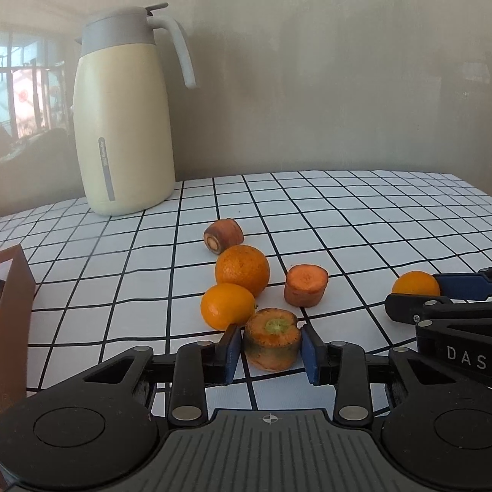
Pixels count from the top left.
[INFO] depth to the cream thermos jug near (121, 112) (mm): 260
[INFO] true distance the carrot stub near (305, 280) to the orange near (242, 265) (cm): 4.4
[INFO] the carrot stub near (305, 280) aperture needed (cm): 2.7
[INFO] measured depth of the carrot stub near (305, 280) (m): 0.190
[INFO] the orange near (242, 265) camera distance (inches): 7.5
